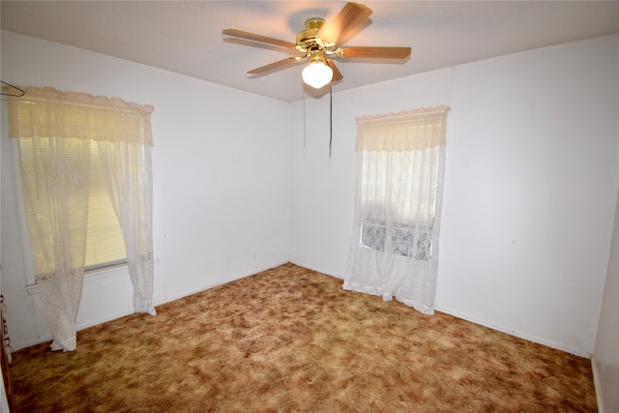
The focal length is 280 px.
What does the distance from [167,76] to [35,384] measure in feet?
9.47

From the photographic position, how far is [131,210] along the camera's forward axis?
2.78 metres

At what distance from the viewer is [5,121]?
2.20 m

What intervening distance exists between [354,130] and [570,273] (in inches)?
102

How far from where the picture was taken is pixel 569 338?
8.02 feet

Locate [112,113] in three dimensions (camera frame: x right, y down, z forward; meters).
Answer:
(-1.83, -0.86, 2.65)

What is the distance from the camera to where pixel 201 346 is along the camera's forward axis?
2479mm

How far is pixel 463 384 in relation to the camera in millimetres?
2078

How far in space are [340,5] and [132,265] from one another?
2868mm

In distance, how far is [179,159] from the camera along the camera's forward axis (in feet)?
10.6

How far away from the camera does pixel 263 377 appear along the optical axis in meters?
2.12

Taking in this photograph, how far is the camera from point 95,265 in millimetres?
2750

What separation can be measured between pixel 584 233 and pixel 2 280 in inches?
186

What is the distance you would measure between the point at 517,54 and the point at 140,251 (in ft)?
13.1

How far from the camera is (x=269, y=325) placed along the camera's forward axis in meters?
2.83

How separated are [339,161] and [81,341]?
333cm

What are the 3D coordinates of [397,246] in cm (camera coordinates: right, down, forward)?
(103, 46, 331)

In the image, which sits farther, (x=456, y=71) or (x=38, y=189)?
(x=456, y=71)

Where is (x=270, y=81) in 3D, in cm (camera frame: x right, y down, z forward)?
(-46, -147, 335)

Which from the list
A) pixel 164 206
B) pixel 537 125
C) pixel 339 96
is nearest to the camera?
pixel 537 125

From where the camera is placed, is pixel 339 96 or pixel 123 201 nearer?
pixel 123 201

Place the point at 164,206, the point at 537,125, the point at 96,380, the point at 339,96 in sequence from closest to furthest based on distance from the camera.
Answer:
1. the point at 96,380
2. the point at 537,125
3. the point at 164,206
4. the point at 339,96
